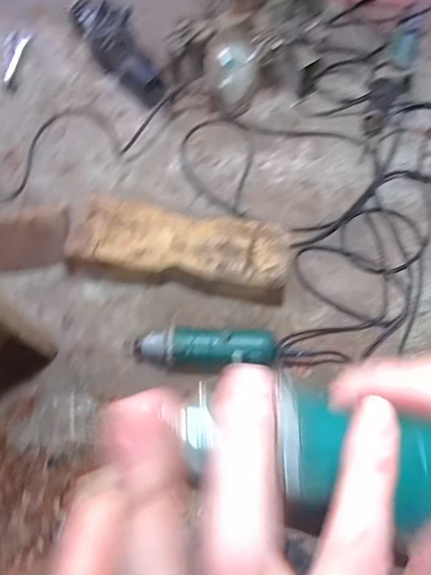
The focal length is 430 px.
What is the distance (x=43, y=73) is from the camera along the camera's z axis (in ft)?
2.94

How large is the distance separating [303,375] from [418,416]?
43.9 cm

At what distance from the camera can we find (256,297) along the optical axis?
66.1cm

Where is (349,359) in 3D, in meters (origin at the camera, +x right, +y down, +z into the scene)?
(0.196, 0.105, 0.622)

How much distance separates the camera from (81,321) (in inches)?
25.56

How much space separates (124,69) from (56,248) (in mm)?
399

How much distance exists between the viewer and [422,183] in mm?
771

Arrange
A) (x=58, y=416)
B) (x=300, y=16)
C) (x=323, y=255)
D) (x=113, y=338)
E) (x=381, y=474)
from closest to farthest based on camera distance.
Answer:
(x=381, y=474)
(x=58, y=416)
(x=113, y=338)
(x=323, y=255)
(x=300, y=16)

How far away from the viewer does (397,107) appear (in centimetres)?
81.3

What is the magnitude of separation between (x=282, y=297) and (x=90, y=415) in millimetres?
329

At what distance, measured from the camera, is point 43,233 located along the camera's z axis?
69.2 centimetres

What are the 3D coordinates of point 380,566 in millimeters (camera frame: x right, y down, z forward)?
(49, 84, 128)

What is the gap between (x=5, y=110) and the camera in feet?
2.81

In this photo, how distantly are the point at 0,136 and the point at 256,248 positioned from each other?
56.6cm

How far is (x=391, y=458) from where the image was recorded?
0.463 ft

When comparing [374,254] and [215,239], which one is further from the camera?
[374,254]

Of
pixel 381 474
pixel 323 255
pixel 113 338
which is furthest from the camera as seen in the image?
pixel 323 255

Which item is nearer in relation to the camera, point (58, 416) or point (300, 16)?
point (58, 416)

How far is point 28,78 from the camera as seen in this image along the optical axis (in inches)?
35.20

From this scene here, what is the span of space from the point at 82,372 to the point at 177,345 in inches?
6.03

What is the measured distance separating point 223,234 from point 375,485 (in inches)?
20.55

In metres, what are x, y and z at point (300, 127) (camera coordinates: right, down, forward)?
(0.164, -0.308, 0.824)

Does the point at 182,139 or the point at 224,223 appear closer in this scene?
the point at 224,223
